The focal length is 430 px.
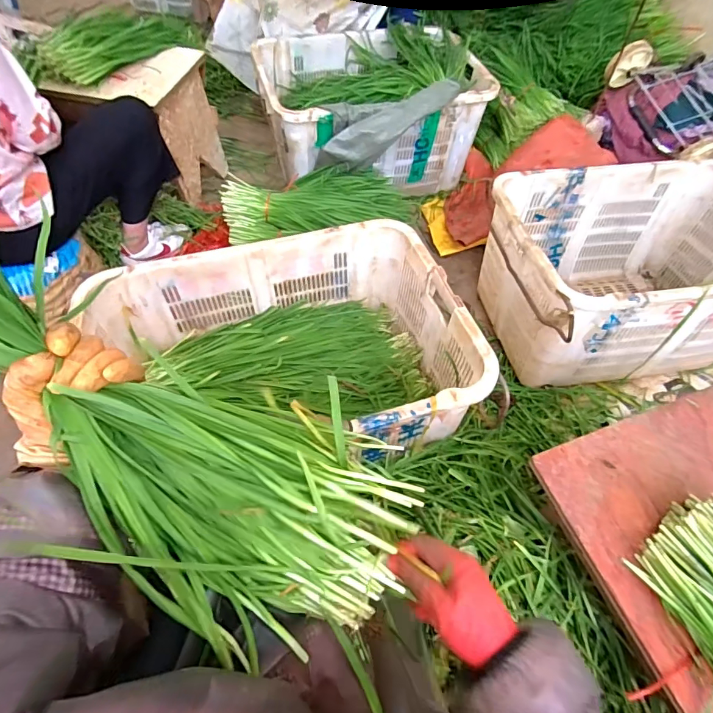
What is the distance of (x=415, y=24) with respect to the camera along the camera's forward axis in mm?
1532

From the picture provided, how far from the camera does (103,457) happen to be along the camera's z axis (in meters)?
0.345

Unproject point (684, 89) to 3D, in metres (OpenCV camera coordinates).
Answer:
(1.099, -0.895, 1.437)

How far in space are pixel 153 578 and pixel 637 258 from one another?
158.8 cm

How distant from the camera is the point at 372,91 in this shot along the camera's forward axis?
1.387m

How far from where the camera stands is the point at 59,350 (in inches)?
13.12

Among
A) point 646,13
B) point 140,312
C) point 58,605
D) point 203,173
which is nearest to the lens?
point 58,605

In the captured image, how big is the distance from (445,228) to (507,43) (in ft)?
3.295

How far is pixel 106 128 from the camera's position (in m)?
1.052

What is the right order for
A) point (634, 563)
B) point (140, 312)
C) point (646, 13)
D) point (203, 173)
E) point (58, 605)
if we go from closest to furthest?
point (58, 605)
point (634, 563)
point (140, 312)
point (203, 173)
point (646, 13)

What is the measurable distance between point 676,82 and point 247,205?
1.488 meters

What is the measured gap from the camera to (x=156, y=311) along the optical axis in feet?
2.927

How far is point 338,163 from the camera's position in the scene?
1247mm

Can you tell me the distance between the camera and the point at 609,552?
0.536 m

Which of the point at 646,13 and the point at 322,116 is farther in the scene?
the point at 646,13

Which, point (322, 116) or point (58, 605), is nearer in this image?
point (58, 605)

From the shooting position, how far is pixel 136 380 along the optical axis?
374 millimetres

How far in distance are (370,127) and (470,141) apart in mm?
436

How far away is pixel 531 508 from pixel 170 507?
54.6 centimetres

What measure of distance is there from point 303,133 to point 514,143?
0.855m

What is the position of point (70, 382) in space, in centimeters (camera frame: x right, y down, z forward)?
(-22.4, 2.0, 33.6)

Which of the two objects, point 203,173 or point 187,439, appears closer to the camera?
point 187,439

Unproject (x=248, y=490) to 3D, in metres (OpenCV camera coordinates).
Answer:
(-0.088, 0.110, 0.352)
